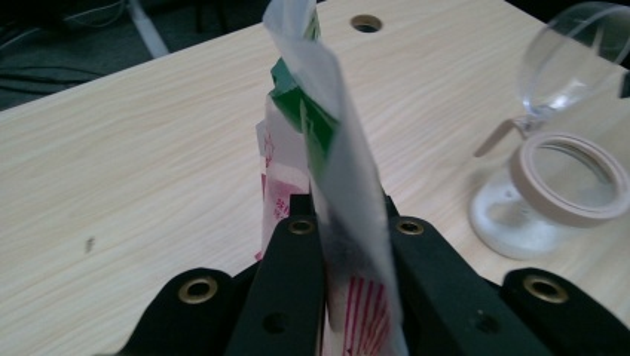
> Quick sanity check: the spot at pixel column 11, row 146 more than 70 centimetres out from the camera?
no
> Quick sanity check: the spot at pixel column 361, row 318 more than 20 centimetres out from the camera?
no
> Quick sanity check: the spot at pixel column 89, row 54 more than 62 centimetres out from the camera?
yes
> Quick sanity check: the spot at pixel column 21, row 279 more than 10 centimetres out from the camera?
yes
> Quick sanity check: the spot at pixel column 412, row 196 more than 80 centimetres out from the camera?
no
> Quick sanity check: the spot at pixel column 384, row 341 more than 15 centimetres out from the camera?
no
